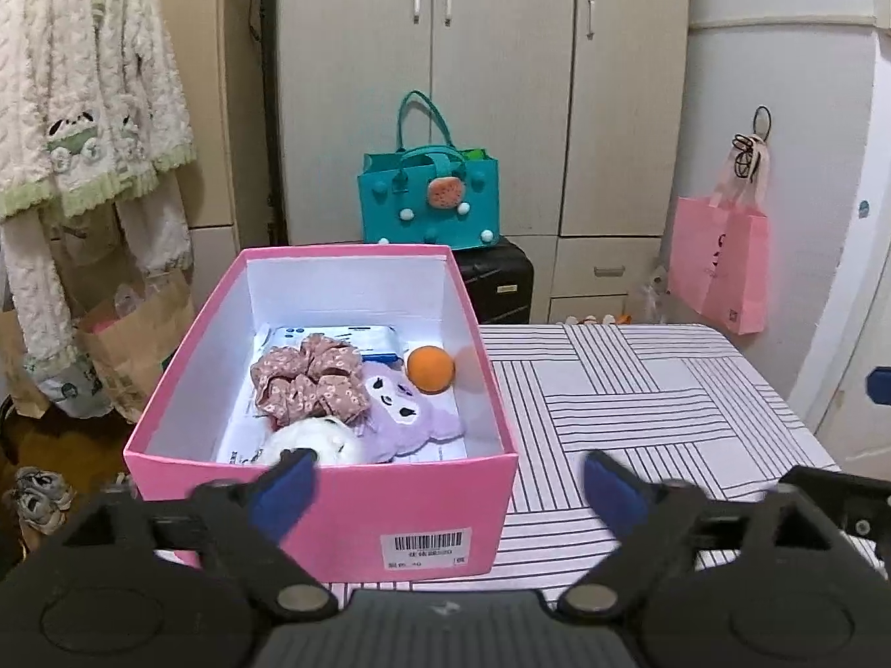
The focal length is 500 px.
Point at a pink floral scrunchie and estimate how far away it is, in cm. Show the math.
Position in the image: (306, 380)
Edges: (252, 384), (363, 379)
Apparent size = √((363 - 252)² + (384 - 379)²) = 111 px
Actual size ≈ 7.9 cm
Distance from the camera = focal length · actual size / apparent size = 500 · 7.9 / 111 = 35.6 cm
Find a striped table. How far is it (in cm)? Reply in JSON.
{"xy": [655, 396], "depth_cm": 46.1}
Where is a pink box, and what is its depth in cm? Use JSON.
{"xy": [438, 488], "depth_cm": 23.5}
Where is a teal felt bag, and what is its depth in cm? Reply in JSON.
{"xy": [431, 199], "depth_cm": 98.1}
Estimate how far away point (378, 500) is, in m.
0.23
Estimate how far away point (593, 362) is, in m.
0.51
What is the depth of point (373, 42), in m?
0.96
